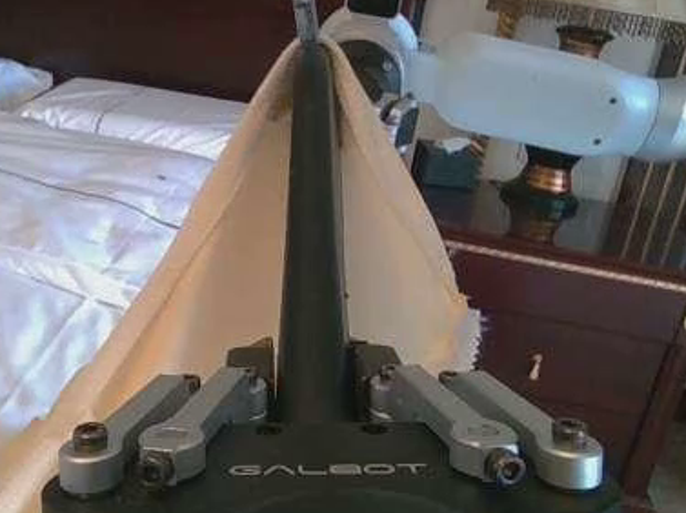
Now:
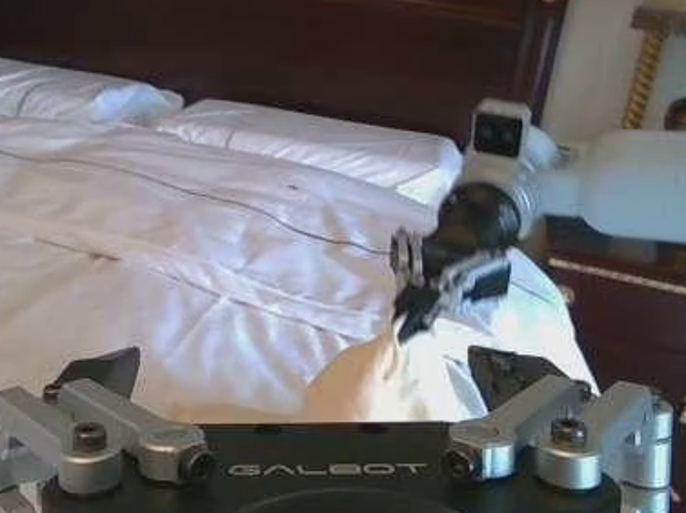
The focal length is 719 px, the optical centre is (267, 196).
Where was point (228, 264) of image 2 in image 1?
[93, 264]
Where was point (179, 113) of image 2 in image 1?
[47, 94]
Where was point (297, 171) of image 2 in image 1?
[168, 159]
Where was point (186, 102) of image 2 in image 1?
[56, 81]
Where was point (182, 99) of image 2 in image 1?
[52, 77]
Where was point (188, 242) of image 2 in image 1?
[51, 243]
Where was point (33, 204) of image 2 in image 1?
out of view
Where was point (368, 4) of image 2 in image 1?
out of view
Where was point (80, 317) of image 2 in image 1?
out of view
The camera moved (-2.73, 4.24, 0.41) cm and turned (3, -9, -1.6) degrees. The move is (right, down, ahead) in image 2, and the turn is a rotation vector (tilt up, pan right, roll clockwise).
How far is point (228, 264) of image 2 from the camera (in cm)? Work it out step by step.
Match in image 1: (93, 264)
Lens distortion: small
Without the rotation = (93, 264) rotated by (-3, 9, 1.6) degrees = (206, 297)
Shift in y = 297 − 264 = 33 px
Pixels from centre = 297 − 196 = 101 px
Depth = (focal length × move down − pixels from centre × move ahead) / shift = (719 × 4.24 − 101 × 0.41) / 33 = (3048.56 − 41.41) / 33 = 3007.15 / 33 = 91.1 cm
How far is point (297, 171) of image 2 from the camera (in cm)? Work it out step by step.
Match in image 1: (168, 159)
Lens distortion: small
Without the rotation = (168, 159) rotated by (-3, 9, 1.6) degrees = (282, 196)
Shift in y = 196 − 171 = 25 px
Pixels from centre = 196 − 196 = 0 px
Depth = (focal length × move down − pixels from centre × move ahead) / shift = (719 × 4.24 − 0 × 0.41) / 25 = (3048.56 − 0) / 25 = 3048.56 / 25 = 121.9 cm
